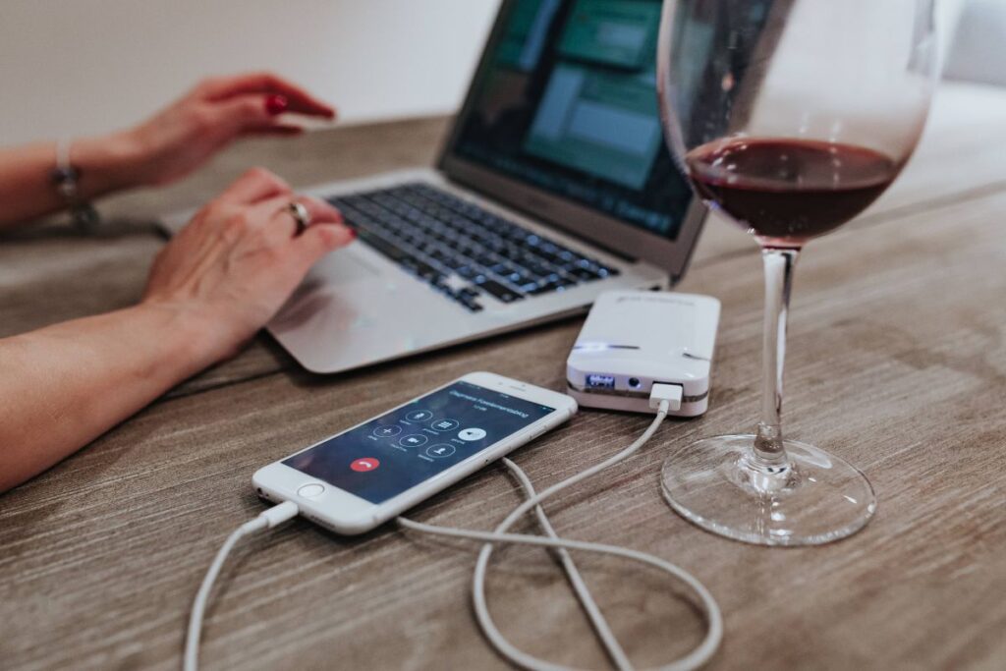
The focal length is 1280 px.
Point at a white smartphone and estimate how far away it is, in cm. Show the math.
Pixel: (413, 451)
Edge pixels: (267, 499), (567, 396)
Size in pixels = √((567 − 267)² + (499 − 396)²) = 317 px
Actual size ≈ 11.3 cm
Distance from the camera = focal length × actual size ÷ size in pixels = 1280 × 11.3 ÷ 317 = 45.6 cm
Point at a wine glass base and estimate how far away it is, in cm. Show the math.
Pixel: (767, 492)
Edge pixels: (661, 477), (874, 508)
Size in pixels = √((874 − 661)² + (508 − 477)²) = 215 px
Actual size ≈ 7.4 cm
Distance from the camera = focal length × actual size ÷ size in pixels = 1280 × 7.4 ÷ 215 = 44.1 cm
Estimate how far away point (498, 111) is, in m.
0.794
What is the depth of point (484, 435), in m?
0.468
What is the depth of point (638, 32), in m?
0.689
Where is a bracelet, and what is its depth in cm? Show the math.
Pixel: (71, 190)
Edge pixels: (56, 141), (88, 233)
Size in pixels = √((88 − 56)² + (233 − 141)²) = 97 px
Actual size ≈ 5.8 cm
Distance from the camera = focal length × actual size ÷ size in pixels = 1280 × 5.8 ÷ 97 = 76.5 cm
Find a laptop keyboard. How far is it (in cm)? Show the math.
Pixel: (463, 246)
Edge pixels: (328, 199), (616, 274)
Size in pixels = √((616 − 328)² + (274 − 199)²) = 298 px
Actual size ≈ 15.5 cm
Distance from the camera = focal length × actual size ÷ size in pixels = 1280 × 15.5 ÷ 298 = 66.6 cm
